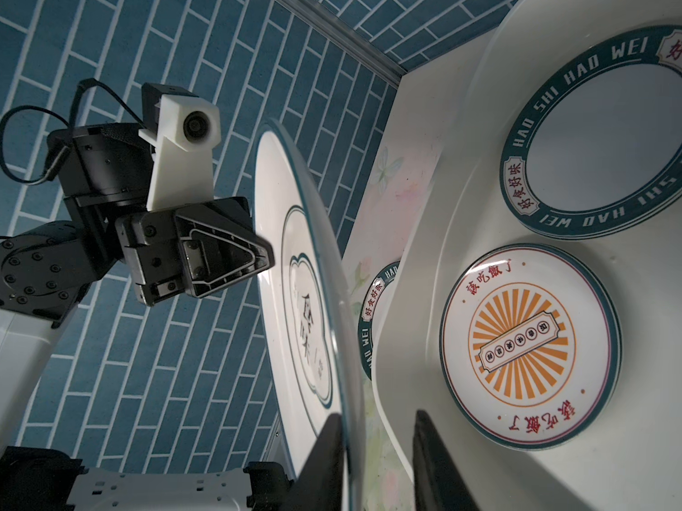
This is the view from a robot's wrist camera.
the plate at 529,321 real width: 17.4 cm
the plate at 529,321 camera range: 29.5 cm
